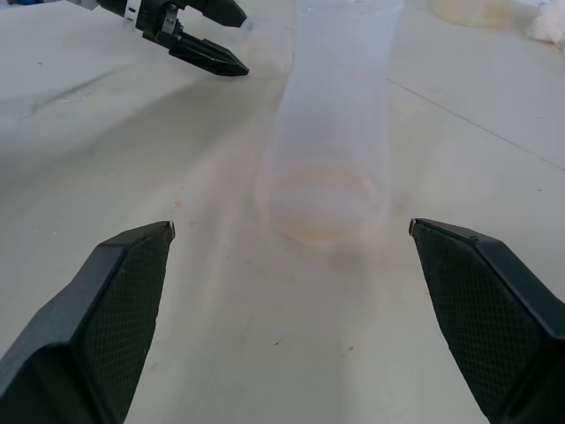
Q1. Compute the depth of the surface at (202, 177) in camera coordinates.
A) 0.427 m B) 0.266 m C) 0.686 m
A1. B)

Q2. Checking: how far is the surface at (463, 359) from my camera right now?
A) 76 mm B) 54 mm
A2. A)

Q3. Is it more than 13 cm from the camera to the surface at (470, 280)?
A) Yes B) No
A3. B)

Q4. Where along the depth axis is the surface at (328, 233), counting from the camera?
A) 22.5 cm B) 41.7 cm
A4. A)

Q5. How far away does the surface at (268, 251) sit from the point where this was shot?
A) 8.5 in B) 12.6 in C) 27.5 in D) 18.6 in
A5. A)

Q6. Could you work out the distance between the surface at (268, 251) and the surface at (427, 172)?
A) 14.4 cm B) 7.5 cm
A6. A)

